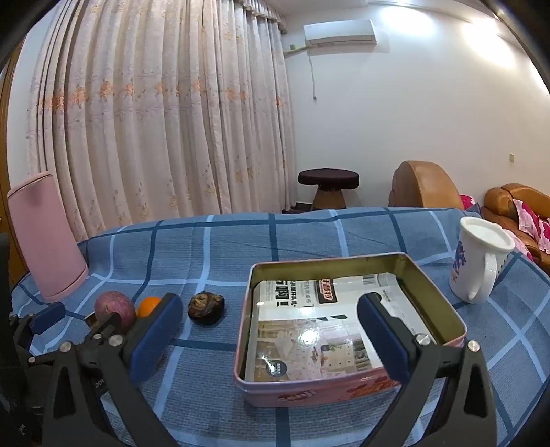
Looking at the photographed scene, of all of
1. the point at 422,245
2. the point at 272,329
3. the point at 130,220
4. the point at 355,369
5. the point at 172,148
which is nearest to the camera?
the point at 355,369

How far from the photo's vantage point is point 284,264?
0.803 feet

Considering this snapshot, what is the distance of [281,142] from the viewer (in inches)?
83.71

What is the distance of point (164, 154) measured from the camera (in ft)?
3.430

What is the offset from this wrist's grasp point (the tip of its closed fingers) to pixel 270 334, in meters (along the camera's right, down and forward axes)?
(0.001, 0.065, 0.071)

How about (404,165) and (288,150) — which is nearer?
(404,165)

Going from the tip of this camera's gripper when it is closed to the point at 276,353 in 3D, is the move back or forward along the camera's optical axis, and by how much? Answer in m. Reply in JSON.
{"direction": "forward", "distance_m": 0.049}

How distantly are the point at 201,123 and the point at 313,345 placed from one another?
4.458 feet

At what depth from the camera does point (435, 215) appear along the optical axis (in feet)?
1.025

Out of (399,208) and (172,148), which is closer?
(399,208)

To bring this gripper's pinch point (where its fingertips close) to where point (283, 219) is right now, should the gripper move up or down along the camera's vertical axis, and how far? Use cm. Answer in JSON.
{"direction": "up", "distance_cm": 6.3}

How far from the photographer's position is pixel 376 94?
5.563 ft

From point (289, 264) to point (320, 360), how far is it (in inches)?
4.59

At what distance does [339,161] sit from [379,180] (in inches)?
20.37

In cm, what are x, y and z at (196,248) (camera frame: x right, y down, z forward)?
(-11.5, 2.1, 32.3)

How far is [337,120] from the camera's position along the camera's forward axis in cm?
206.0

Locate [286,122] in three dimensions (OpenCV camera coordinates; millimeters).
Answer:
(204, -1272, 2131)

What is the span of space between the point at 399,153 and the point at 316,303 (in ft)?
7.819

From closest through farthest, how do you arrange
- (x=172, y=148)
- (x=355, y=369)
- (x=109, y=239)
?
(x=355, y=369)
(x=109, y=239)
(x=172, y=148)

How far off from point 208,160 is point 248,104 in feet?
2.505

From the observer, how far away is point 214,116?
127.2 cm

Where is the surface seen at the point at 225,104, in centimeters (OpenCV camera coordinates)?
(-32.1, -98.4, 134.5)

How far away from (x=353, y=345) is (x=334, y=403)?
0.211ft

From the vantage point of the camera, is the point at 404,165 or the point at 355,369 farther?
the point at 404,165

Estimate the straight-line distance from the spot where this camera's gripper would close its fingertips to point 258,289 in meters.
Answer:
0.126

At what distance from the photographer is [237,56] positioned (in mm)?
1291

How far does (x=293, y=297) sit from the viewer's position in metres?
0.245
